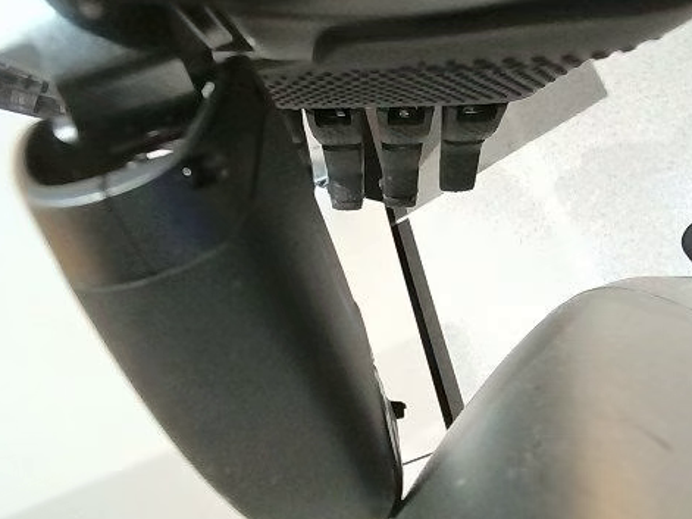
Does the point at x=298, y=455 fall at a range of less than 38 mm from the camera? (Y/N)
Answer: N.
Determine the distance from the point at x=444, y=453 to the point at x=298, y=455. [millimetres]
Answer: 42
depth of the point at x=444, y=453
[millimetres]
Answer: 100
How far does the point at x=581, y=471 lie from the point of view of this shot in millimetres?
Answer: 77
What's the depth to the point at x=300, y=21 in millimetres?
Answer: 55
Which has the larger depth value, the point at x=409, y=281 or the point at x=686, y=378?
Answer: point at x=409, y=281
